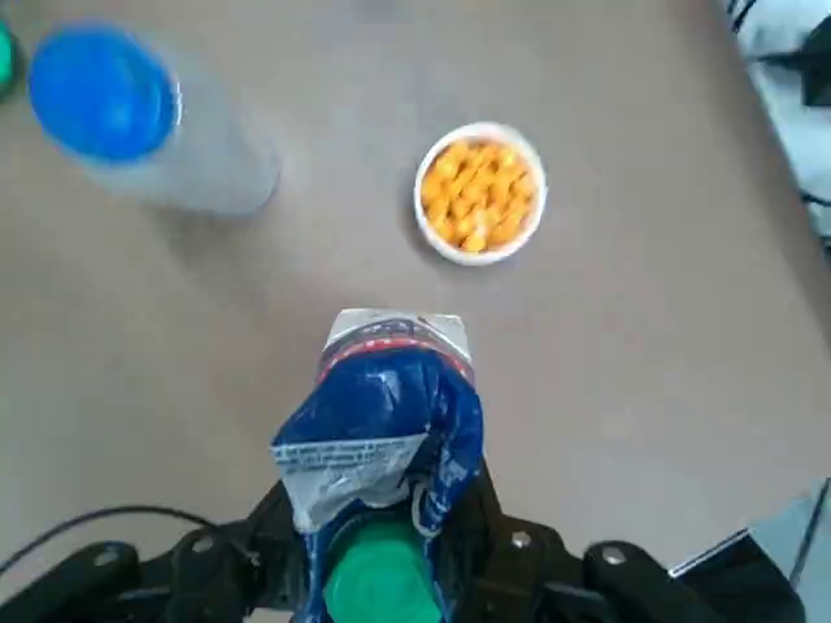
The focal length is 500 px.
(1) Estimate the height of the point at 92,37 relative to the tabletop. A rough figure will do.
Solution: 244mm
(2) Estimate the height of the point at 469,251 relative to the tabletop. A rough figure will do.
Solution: 58mm
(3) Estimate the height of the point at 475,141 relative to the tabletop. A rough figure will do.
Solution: 57mm
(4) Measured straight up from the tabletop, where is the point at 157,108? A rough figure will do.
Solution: 244mm
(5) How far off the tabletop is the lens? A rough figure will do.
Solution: 511mm
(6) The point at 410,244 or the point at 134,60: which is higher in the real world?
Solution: the point at 134,60
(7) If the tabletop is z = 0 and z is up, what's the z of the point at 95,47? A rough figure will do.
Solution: 246mm
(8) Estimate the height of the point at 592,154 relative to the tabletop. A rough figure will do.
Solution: 0mm
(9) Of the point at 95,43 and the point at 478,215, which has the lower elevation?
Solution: the point at 478,215
